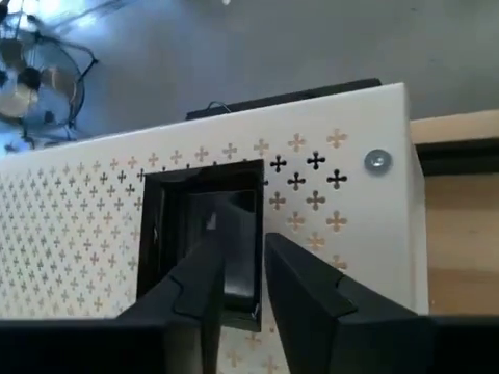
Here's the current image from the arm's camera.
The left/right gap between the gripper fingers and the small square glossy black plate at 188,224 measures 2.3 centimeters left.
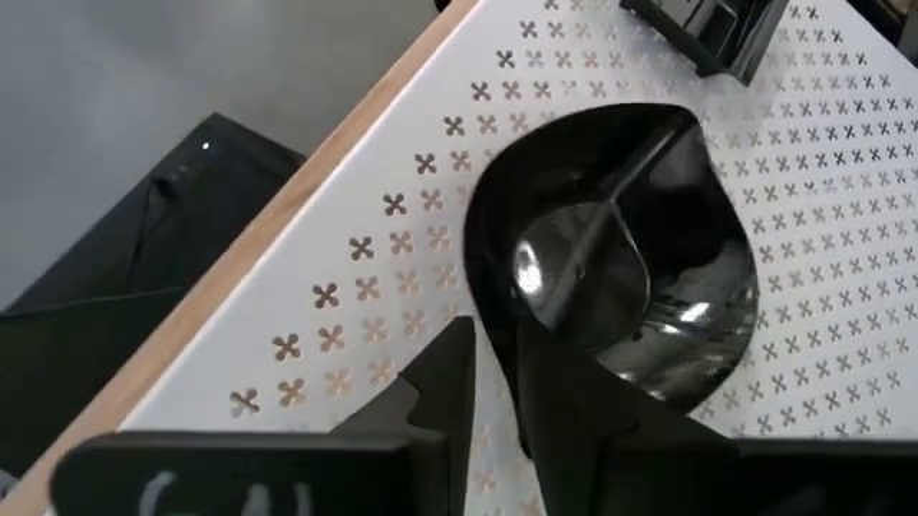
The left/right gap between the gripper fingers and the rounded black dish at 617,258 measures 3.8 centimeters right.
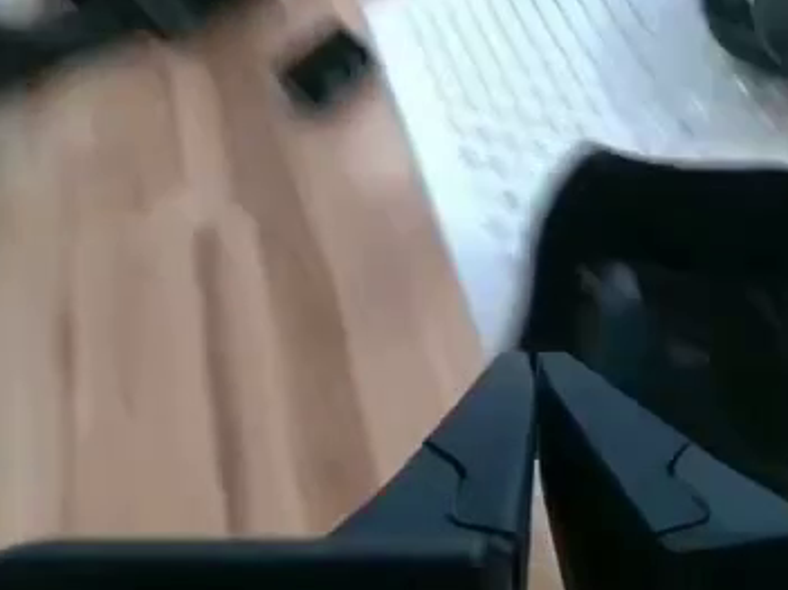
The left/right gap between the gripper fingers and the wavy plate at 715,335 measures 5.5 centimeters right.
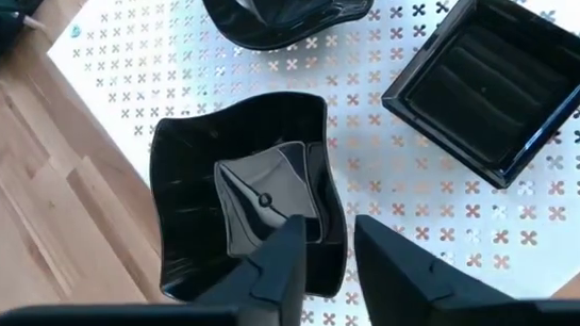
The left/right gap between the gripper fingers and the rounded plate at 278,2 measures 2.3 centimeters left.
